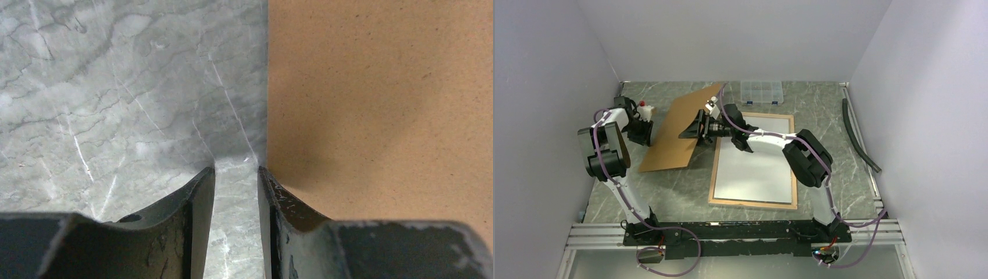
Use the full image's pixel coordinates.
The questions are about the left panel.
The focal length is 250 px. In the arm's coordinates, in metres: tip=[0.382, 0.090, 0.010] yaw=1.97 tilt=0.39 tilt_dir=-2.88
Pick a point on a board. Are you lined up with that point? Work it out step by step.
Board: at (378, 87)
Spot straight below the gripper: (235, 167)
Offset right in the picture ≈ 0.074 m
Offset up in the picture ≈ 0.050 m
Picture right, in the arm's axes = (cos(yaw), sin(yaw)) = (cos(1.97), sin(1.97)) = (-0.389, 0.921)
Picture up, in the arm's axes = (-sin(yaw), cos(yaw)) = (-0.921, -0.389)
Move = offset right × picture right + offset up × picture up = 0.074 × (-0.389, 0.921) + 0.050 × (-0.921, -0.389) = (-0.075, 0.049) m
New position = tip + move = (0.382, 0.090) + (-0.075, 0.049) = (0.307, 0.139) m
Length of the move = √((-0.075)² + 0.049²) = 0.090 m
Lined up (within 0.02 m)? 0.090 ≥ 0.02, so no
